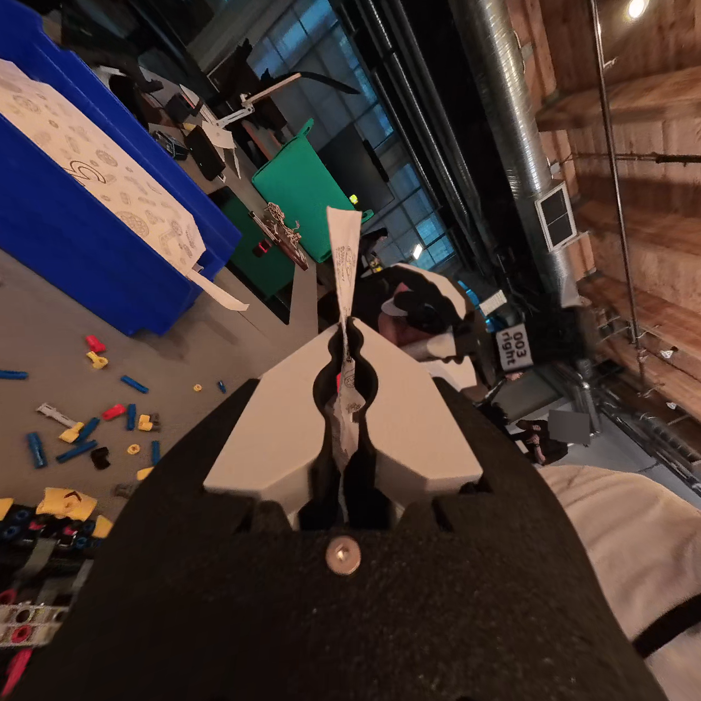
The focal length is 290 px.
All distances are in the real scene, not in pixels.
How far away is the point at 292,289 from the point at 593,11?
116.38 inches

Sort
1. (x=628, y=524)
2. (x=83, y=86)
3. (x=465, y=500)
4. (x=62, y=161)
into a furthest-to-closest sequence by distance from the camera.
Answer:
(x=83, y=86), (x=628, y=524), (x=62, y=161), (x=465, y=500)

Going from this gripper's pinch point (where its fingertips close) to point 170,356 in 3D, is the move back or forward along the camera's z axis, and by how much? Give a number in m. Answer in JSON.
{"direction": "forward", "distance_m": 0.178}

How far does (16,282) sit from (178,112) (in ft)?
2.67

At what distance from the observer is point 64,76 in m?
0.33

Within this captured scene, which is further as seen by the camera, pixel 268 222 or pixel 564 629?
pixel 268 222

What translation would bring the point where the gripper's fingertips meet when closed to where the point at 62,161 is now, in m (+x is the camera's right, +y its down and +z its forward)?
(-0.278, -0.168, 0.131)

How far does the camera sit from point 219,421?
80 millimetres

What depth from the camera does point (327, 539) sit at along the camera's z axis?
5.2cm

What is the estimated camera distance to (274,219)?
1051 millimetres

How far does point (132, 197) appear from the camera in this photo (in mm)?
329

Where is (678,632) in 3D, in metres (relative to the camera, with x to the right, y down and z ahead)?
(0.264, 0.227, 0.236)

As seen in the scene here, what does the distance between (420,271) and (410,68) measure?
6070mm

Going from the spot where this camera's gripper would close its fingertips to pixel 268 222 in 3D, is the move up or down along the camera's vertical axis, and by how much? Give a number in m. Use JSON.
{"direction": "up", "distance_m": 0.412}

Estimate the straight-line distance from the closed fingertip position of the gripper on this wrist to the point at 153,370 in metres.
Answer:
0.25

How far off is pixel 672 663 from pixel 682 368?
5227 millimetres

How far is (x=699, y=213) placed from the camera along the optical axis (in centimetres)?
270.1

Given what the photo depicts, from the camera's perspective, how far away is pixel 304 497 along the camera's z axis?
71mm

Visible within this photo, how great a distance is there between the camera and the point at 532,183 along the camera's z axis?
3.15 meters

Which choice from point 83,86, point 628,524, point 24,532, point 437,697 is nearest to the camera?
point 437,697

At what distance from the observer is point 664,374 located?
386.2 centimetres

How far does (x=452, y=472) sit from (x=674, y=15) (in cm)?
381.6

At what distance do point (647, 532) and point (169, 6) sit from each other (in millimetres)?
7102

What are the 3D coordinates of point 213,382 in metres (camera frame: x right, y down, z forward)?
(-0.170, 0.039, 0.363)

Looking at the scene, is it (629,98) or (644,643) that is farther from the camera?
(629,98)

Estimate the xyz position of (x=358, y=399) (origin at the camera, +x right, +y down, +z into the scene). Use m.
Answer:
(0.004, 0.024, 0.144)

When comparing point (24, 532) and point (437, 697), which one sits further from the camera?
point (24, 532)
